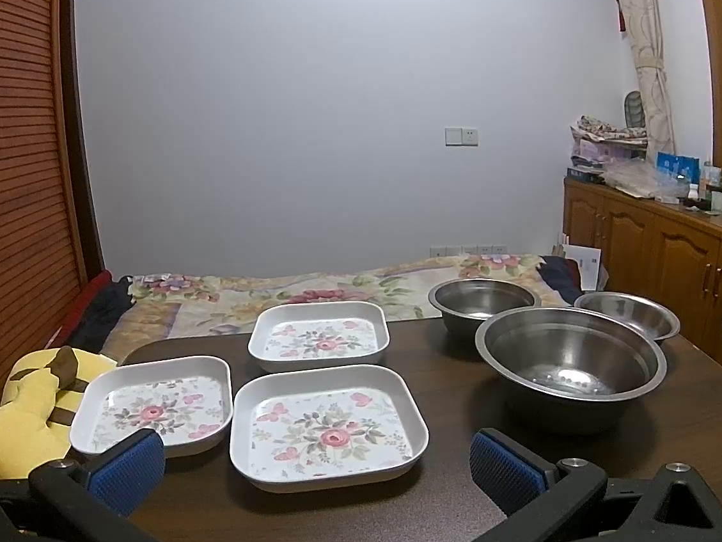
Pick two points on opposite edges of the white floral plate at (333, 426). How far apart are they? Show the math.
Real span ≈ 15.5 cm
Edge pixels: (230, 440), (420, 416)
Span in pixels = √((420 - 230)² + (440 - 416)²) = 192 px
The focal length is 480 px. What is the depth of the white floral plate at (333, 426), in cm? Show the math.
Distance from the camera = focal length · real span / span in pixels = 480 · 15.5 / 192 = 38.8 cm
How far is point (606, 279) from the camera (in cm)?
191.1
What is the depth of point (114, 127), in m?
2.064
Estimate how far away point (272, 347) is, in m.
0.541
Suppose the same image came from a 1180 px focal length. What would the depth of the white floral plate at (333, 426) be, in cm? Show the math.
Distance from the camera = focal length · real span / span in pixels = 1180 · 15.5 / 192 = 95.3 cm
